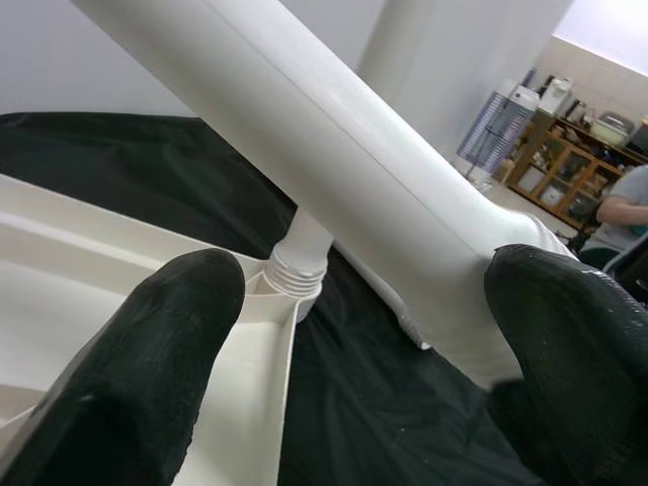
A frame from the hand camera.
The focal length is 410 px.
Could you estimate how far the point at (416, 453) is from the camera? Roughly is fine.
29 cm
Please tell me the depth of the point at (560, 328) as seen from the camera. Roughly is fine.
7 cm
Ranking the point at (426, 472) and the point at (22, 134) by distance from the camera, which comes out farther?
The point at (22, 134)
Between the point at (320, 157) and the point at (391, 383), which is at greater depth?
The point at (391, 383)
I'd like the distance from the camera to the point at (3, 257). Roughly is fine.
28 cm
Roughly how far is the point at (560, 328) from the point at (320, 157) in the actual scene? Roughly is fine.
6 cm
